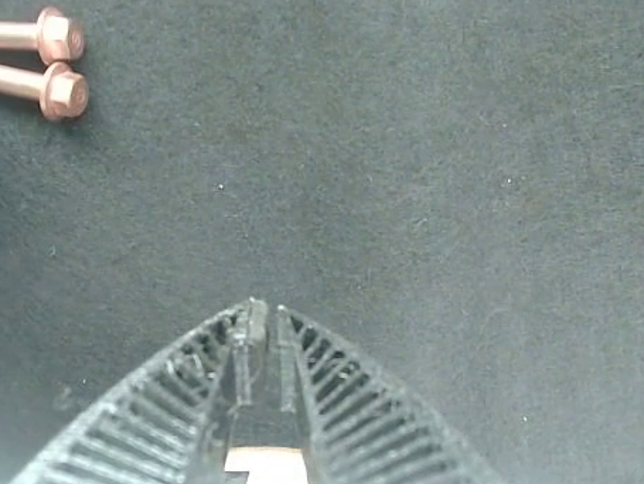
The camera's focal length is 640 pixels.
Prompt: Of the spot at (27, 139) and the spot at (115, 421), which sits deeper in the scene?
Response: spot at (27, 139)

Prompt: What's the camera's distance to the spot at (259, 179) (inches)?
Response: 9.6

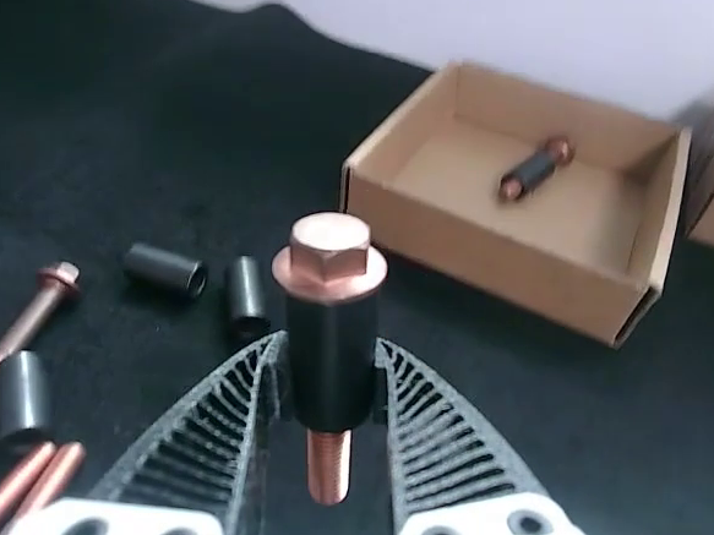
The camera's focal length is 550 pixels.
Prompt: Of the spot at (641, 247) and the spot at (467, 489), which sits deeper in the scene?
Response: spot at (641, 247)

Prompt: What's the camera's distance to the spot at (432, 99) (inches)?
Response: 13.8

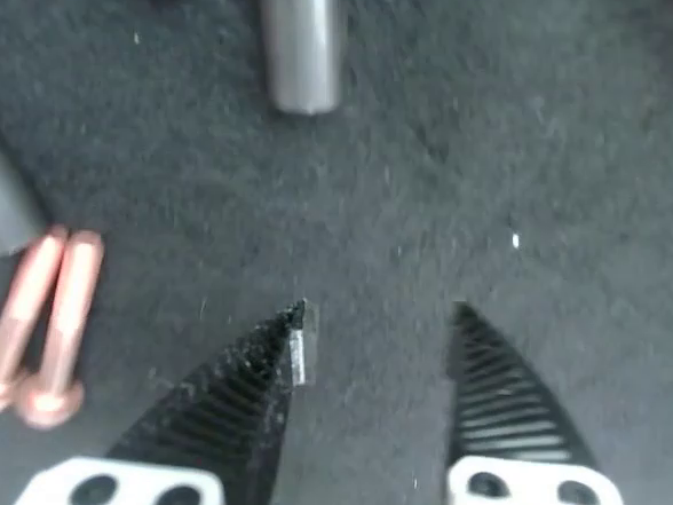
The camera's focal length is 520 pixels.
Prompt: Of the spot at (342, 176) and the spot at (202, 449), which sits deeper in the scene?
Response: spot at (342, 176)

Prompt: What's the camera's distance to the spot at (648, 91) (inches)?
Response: 5.0

